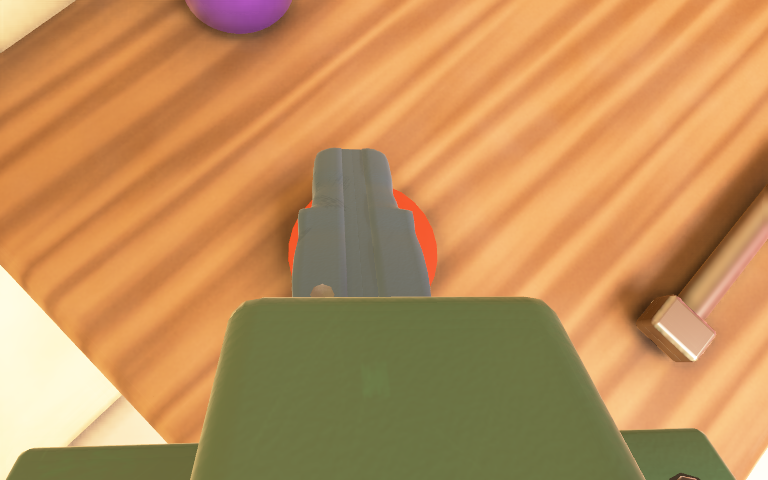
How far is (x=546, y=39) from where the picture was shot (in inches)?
11.96

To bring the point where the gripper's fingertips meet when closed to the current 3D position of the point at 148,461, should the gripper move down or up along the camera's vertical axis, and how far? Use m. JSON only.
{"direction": "down", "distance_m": 0.045}

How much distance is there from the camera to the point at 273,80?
281mm

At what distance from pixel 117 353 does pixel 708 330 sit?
10.65 inches

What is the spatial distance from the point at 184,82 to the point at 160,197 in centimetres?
6.2

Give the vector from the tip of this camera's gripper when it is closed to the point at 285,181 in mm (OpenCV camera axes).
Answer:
(-39, -9, 102)

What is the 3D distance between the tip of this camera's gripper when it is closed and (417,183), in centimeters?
11.3

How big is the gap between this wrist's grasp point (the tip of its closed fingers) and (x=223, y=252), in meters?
0.12

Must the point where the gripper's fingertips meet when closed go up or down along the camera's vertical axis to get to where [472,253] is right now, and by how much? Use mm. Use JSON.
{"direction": "down", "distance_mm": 27}

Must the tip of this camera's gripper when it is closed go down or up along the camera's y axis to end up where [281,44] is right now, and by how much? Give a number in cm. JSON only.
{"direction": "up", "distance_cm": 8.3}

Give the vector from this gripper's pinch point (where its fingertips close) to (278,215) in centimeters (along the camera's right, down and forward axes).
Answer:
(-4.1, 0.8, 9.8)

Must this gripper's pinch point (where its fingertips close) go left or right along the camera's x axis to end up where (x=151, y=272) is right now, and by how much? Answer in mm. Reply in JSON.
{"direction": "left", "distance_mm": 98}

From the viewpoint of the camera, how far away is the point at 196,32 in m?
0.28

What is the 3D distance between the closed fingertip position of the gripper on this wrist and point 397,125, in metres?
0.12

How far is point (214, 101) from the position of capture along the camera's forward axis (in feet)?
0.90

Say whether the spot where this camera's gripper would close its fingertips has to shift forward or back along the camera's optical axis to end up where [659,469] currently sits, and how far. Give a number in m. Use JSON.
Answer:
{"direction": "back", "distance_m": 0.105}

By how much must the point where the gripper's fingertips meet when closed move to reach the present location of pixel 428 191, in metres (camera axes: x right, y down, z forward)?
(0.033, -0.004, 0.109)

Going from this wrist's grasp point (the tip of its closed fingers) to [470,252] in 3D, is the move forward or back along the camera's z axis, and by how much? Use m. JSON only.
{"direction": "forward", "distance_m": 0.104}

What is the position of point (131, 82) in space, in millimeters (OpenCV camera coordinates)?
(-127, -79, 273)

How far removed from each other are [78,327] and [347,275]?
0.628 ft
